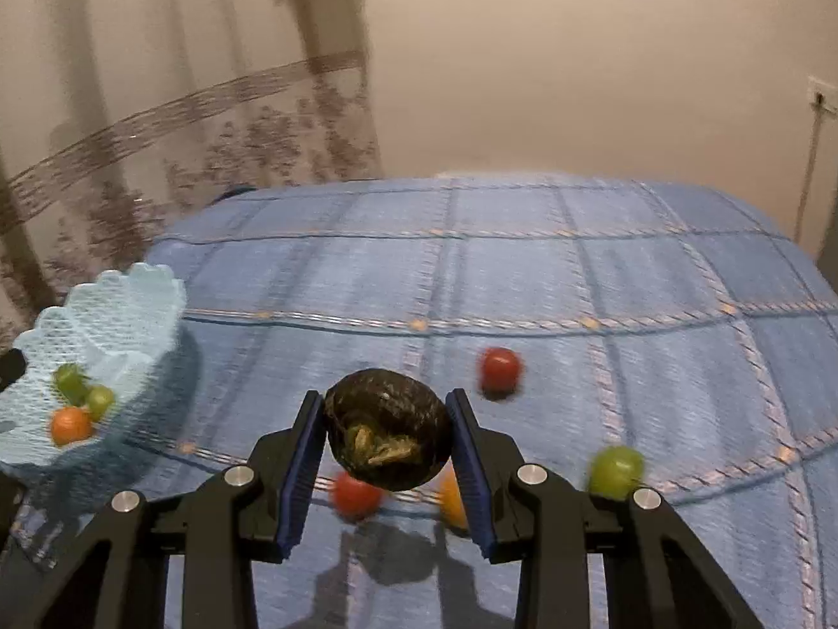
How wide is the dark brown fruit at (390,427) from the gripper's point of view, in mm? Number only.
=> 34
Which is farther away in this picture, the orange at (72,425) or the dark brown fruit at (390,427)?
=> orange
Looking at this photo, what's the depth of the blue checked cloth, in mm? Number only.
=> 235
